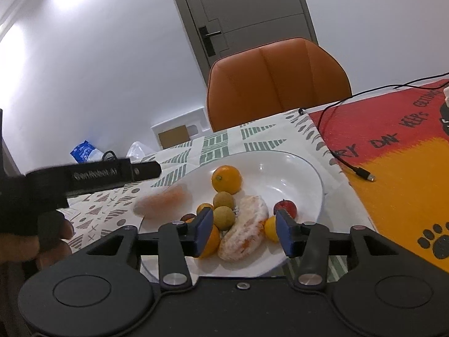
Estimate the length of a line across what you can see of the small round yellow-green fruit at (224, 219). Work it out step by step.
Physical span ≈ 2.6 cm
Edge pixels: (223, 205), (225, 230)
Span in pixels = √((225 - 223)² + (230 - 205)²) = 25 px
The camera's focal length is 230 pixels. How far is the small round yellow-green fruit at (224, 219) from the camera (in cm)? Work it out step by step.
Distance from the camera = focal length · physical span / span in pixels = 230 · 2.6 / 25 = 23.9 cm
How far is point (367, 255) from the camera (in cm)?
6.4
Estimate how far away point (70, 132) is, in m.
1.703
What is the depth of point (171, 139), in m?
1.727
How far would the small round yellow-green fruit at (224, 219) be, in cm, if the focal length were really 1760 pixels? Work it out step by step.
Distance from the camera = focal length · physical span / span in pixels = 1760 · 2.6 / 25 = 183.0 cm
